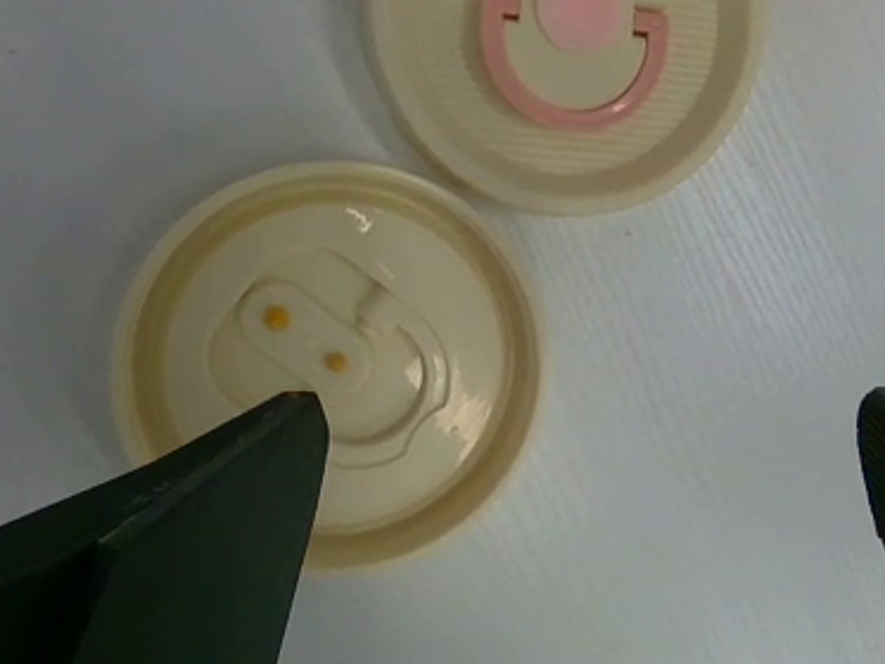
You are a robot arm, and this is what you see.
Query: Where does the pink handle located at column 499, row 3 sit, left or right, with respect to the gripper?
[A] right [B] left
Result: [B] left
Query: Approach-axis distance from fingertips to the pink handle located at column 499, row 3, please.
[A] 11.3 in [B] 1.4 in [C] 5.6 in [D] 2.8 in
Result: [C] 5.6 in
